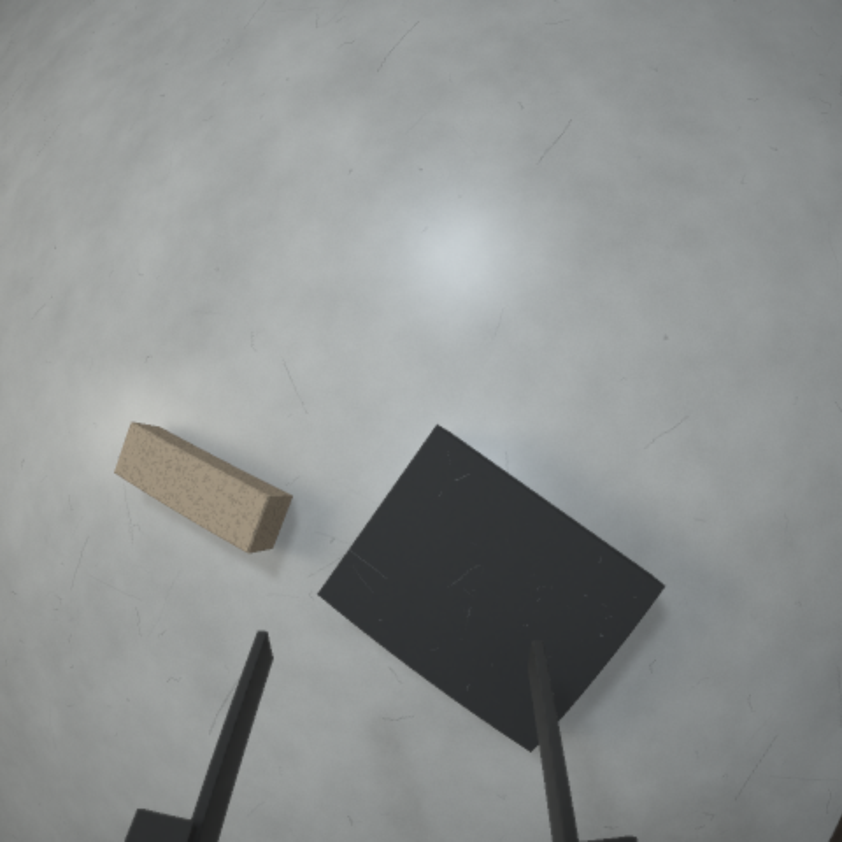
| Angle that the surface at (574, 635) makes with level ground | 0 degrees |
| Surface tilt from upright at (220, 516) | 90 degrees |
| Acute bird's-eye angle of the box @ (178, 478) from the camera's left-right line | 23 degrees |
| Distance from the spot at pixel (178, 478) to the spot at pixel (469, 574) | 129 millimetres |
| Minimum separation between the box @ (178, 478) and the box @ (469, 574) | 35 millimetres |
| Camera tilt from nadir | 14 degrees |
